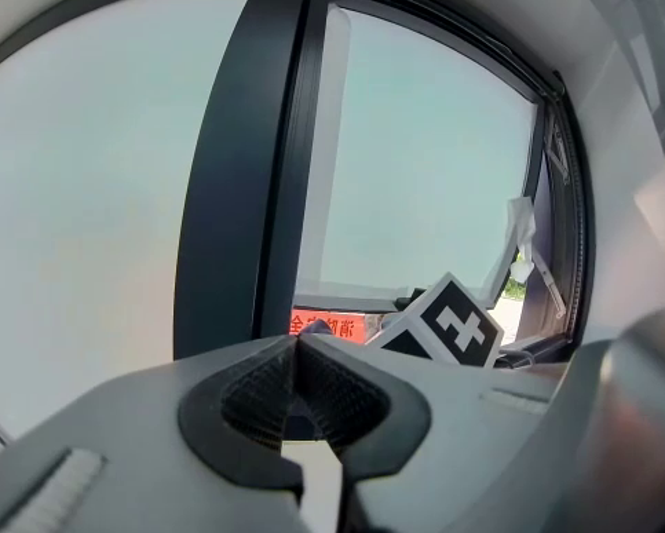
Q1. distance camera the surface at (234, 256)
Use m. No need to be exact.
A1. Roughly 0.17 m

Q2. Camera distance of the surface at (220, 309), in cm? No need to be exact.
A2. Roughly 17 cm

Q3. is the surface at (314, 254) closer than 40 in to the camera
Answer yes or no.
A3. Yes

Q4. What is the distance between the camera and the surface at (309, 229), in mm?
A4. Roughly 490 mm

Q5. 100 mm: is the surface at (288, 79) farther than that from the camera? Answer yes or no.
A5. Yes

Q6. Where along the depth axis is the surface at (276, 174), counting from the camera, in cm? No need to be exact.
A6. Roughly 18 cm

